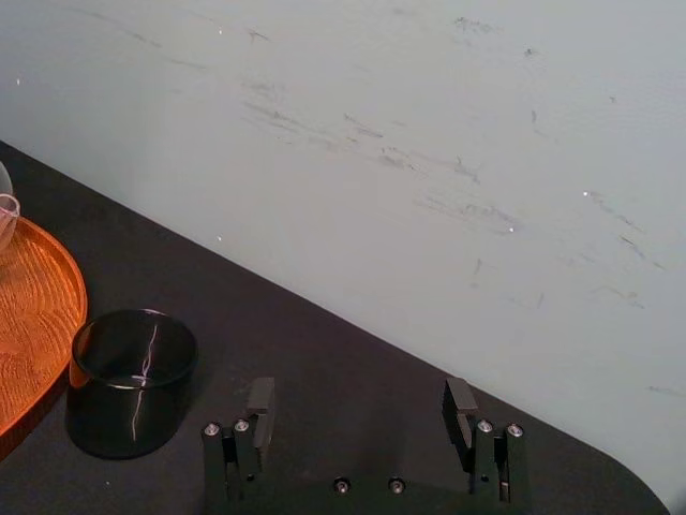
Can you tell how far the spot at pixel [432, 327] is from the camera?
42.2 cm

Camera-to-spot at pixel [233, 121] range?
41.0 cm

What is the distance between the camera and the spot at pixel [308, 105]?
38.2 cm

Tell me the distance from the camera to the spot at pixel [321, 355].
38.1 cm

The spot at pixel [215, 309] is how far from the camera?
38.5 cm

